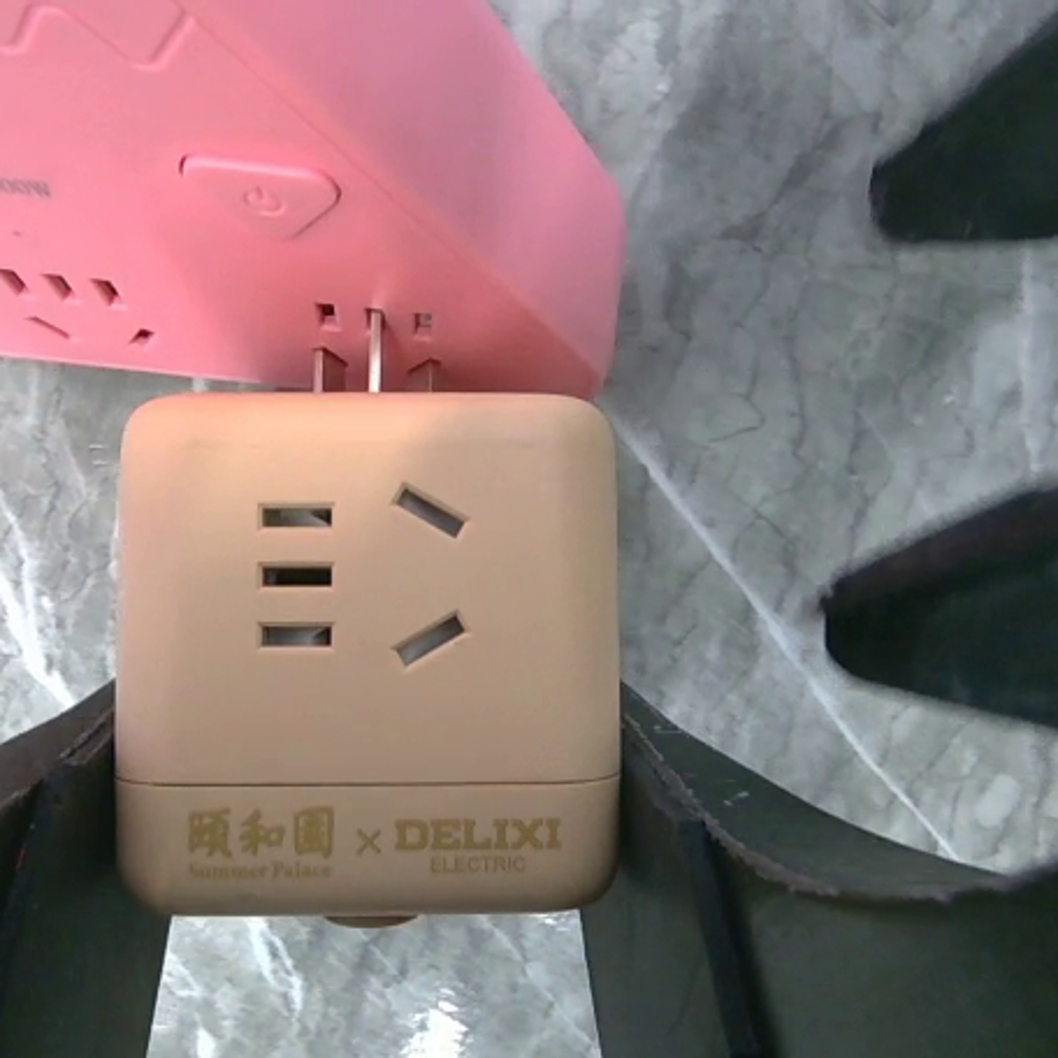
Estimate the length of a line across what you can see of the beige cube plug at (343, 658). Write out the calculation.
Physical size ≈ 5.4 cm
Endpoints: (117, 658), (618, 658)
Apparent size = 618 − 117 = 501 px
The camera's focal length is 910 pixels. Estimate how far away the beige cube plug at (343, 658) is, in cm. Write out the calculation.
Distance from the camera = focal length × physical size / apparent size = 910 × 5.4 / 501 = 9.8 cm
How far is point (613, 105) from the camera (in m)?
0.153
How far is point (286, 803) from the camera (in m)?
0.095
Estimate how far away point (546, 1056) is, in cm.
17.0
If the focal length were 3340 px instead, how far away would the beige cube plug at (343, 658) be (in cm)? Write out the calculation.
Distance from the camera = focal length × physical size / apparent size = 3340 × 5.4 / 501 = 36.0 cm
